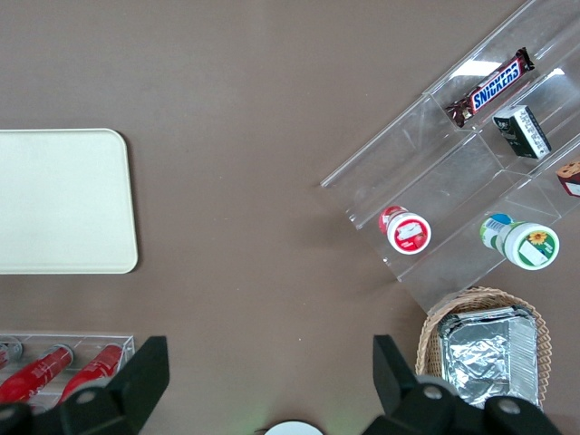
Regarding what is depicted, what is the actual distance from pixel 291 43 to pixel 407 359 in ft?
1.979

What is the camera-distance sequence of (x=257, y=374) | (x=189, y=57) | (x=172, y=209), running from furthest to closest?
(x=257, y=374)
(x=172, y=209)
(x=189, y=57)

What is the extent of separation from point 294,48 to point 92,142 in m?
0.371

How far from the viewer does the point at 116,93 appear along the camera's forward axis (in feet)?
1.954

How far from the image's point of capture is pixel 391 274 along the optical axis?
647mm

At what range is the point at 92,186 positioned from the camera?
2.054 ft

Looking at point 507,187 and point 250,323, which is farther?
point 250,323

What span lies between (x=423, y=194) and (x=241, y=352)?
445 millimetres

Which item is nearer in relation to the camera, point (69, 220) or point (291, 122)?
point (291, 122)

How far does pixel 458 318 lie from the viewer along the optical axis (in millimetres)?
571

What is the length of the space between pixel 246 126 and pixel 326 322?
380mm

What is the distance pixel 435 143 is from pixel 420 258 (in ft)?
0.634

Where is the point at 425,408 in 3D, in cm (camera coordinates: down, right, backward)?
(5.0, 3.4, -9.4)

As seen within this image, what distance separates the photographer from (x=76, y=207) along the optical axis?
63.6cm

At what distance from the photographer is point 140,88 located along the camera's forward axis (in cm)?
59.3

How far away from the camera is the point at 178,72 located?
1.921 ft

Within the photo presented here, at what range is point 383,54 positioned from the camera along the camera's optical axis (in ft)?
1.863

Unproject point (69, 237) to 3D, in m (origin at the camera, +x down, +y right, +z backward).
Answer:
(0.041, -0.405, -0.648)

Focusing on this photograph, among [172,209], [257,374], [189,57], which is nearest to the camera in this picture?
[189,57]

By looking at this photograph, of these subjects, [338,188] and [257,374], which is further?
[257,374]

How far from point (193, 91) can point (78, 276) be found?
0.400 meters

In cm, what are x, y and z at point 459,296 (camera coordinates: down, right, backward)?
(13.2, 26.5, -58.3)

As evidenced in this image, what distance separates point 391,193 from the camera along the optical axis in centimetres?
60.6
